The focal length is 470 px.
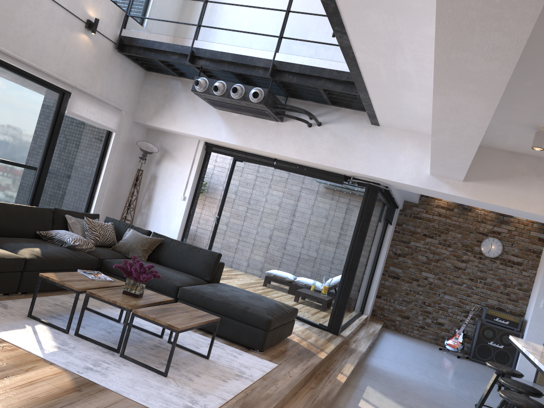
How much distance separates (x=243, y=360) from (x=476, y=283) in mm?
5925

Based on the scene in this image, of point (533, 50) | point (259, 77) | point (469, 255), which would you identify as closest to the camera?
point (533, 50)

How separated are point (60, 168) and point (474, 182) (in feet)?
16.3

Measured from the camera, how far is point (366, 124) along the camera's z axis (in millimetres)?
5744

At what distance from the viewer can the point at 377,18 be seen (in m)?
3.02

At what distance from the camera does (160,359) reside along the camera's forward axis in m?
3.52

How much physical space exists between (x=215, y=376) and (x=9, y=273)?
198 centimetres

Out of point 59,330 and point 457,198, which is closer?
point 59,330

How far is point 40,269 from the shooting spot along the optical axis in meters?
4.25

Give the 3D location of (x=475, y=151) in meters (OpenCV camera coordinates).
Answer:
(1.66, -0.49, 3.86)

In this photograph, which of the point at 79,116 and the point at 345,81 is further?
the point at 79,116

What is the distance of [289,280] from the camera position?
6.68 m

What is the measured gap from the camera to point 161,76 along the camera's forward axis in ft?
22.1

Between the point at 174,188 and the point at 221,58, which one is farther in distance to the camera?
the point at 174,188

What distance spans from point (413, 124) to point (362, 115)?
75 centimetres

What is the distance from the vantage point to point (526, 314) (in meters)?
8.11

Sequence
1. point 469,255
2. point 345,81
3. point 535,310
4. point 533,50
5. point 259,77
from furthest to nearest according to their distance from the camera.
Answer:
1. point 469,255
2. point 535,310
3. point 259,77
4. point 345,81
5. point 533,50

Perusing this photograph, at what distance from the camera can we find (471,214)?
8.61 meters

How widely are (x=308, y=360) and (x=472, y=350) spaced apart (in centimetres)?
471

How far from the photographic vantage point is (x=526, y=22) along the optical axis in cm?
177

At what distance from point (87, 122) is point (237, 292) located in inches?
121

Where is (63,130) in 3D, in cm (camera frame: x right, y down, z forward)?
(-256, -99, 578)

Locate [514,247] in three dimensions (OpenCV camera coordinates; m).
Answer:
(4.30, 0.65, 8.34)
